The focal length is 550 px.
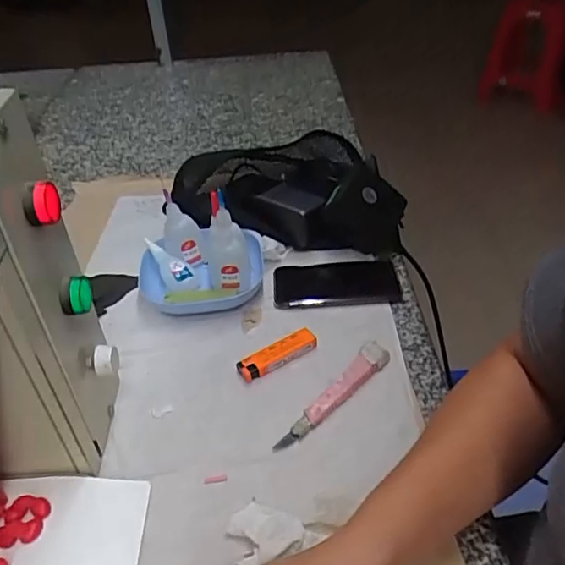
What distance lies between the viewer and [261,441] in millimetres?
469

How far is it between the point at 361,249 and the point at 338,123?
403mm

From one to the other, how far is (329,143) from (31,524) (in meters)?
0.655

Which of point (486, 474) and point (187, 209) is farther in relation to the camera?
point (187, 209)

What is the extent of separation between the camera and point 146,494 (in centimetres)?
43.1

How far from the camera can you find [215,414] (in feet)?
1.630

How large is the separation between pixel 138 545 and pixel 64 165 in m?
0.717

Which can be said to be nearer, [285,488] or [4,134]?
[4,134]

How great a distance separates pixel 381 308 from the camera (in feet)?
1.924

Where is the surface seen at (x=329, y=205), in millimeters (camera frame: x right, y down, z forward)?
(55, -89, 647)

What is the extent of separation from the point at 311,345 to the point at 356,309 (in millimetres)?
75

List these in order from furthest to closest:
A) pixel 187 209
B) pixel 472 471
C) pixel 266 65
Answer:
pixel 266 65, pixel 187 209, pixel 472 471

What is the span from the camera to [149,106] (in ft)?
3.712

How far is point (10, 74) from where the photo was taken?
1.427m

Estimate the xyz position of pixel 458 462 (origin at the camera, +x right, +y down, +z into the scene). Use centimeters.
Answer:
(11.8, 12.1, 37.1)

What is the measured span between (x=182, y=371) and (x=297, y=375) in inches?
4.42

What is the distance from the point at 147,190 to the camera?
0.831 meters

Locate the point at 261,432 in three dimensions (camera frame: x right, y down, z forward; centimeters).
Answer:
(-1.8, 12.9, 47.4)

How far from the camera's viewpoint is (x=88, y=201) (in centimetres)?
85.2

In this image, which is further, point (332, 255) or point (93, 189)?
point (93, 189)

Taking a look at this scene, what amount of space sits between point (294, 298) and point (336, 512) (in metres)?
0.248

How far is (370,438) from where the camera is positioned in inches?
18.42

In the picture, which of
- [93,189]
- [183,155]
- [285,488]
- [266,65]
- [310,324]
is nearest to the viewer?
[285,488]
